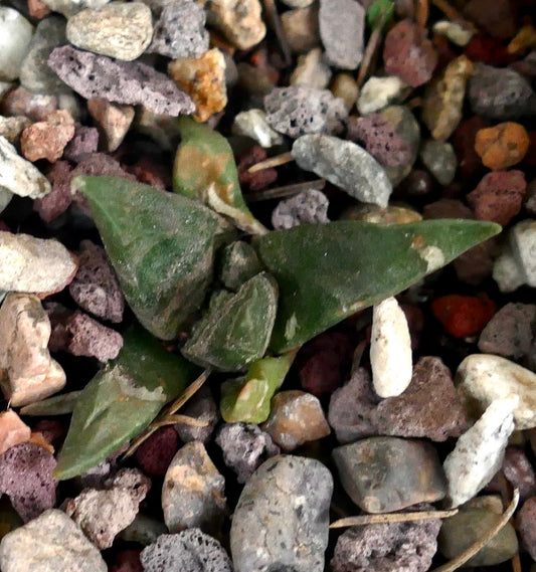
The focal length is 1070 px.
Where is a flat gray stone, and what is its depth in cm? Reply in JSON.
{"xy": [344, 167], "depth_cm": 10.1}
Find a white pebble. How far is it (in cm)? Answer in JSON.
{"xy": [479, 451], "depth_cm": 9.1}
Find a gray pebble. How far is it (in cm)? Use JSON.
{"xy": [119, 81], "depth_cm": 9.8}
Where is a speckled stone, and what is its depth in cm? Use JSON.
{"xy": [389, 473], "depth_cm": 9.1}
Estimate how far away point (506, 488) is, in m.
0.096
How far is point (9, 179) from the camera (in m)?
0.095
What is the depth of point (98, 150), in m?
0.101
